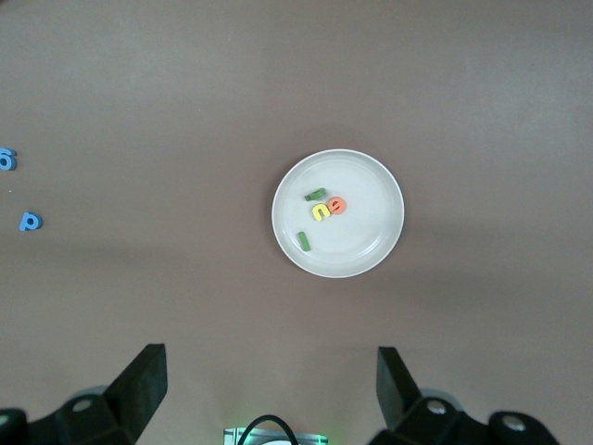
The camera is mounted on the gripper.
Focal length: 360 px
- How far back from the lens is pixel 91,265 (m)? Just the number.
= 0.586
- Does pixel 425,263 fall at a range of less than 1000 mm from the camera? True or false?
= True
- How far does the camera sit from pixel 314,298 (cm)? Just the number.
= 59.7
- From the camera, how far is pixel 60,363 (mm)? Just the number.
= 634
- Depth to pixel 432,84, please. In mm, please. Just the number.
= 511
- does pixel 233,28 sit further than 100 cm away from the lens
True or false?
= False
